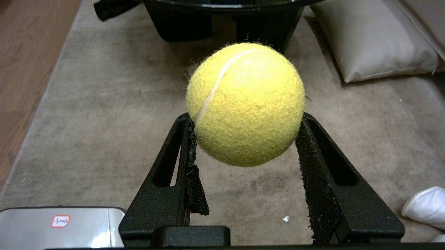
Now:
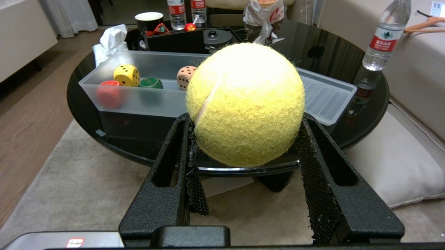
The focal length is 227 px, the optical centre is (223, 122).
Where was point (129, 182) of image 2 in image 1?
[141, 66]
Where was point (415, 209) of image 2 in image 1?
[384, 83]
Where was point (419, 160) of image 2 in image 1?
[396, 39]
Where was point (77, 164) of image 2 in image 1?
[91, 54]
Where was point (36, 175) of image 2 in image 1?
[57, 63]
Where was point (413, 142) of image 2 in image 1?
[396, 25]
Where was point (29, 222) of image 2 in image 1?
[63, 96]
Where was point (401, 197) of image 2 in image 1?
[373, 70]
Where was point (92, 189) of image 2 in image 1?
[110, 72]
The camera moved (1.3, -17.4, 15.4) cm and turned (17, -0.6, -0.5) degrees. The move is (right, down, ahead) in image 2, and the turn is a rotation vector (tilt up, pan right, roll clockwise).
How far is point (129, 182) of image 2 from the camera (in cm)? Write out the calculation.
In image 1: (141, 66)
Lens distortion: small
With the camera's turn undone = (141, 66) rotated by (-17, 0.6, 0.5) degrees = (146, 134)
Parallax in y = 134 - 182 = -48 px
Pixels from centre = 134 - 122 = 12 px
Depth = (focal length · move down - pixels from centre · move ahead) / parallax = (227 · (-17.4) - 12 · 15.4) / (-48) = (-3949.8 - 184.8) / (-48) = -4134.6 / (-48) = 86.1 cm
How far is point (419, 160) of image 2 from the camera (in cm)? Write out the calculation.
In image 1: (396, 39)
Lens distortion: small
With the camera's turn undone = (396, 39) rotated by (-17, 0.6, 0.5) degrees = (390, 111)
Parallax in y = 111 - 160 = -49 px
Pixels from centre = 111 - 122 = -11 px
Depth = (focal length · move down - pixels from centre · move ahead) / parallax = (227 · (-17.4) - (-11) · 15.4) / (-49) = (-3949.8 - (-169.4)) / (-49) = -3780.4 / (-49) = 77.2 cm
